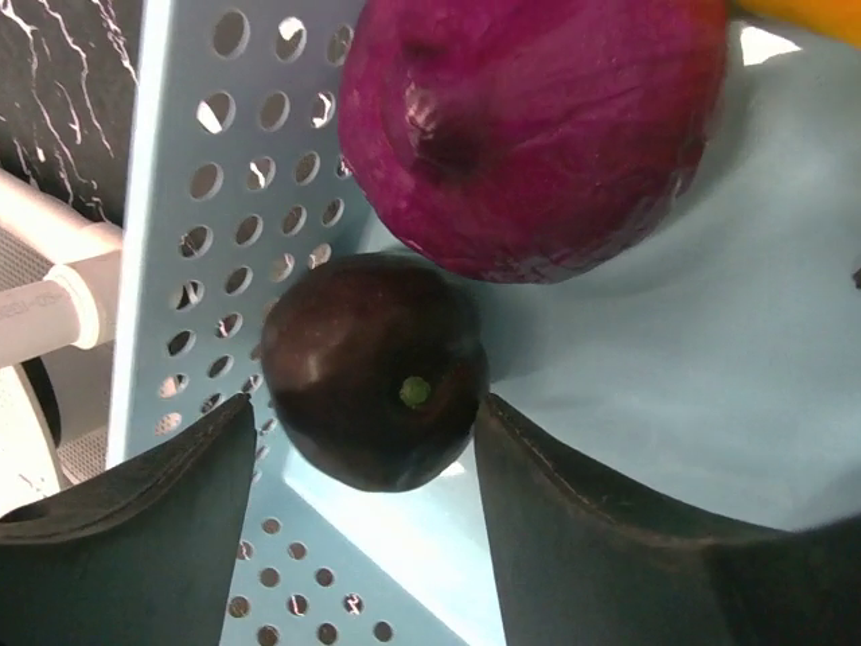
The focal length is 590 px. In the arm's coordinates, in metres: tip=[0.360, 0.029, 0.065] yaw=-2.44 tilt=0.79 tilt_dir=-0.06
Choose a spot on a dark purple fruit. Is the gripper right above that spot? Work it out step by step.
Dark purple fruit: pixel (376, 364)
Where the gripper would land: (363, 403)
Error right in the image ≈ 0.011 m
Error up in the image ≈ 0.017 m
Image right, in the arm's axes = (cos(yaw), sin(yaw)) = (cos(-2.44), sin(-2.44)) = (-0.764, -0.645)
Image up, in the arm's axes = (-sin(yaw), cos(yaw)) = (0.645, -0.764)
Move = error right · image right + error up · image up = 0.011 · (-0.764, -0.645) + 0.017 · (0.645, -0.764) = (0.003, -0.020) m
Goal = tip + move = (0.360, 0.029) + (0.003, -0.020) = (0.363, 0.009) m
Distance to move = √(0.003² + (-0.020)²) = 0.02022 m
Lined up (within 0.02 m)? 0.02022 ≥ 0.02, so no
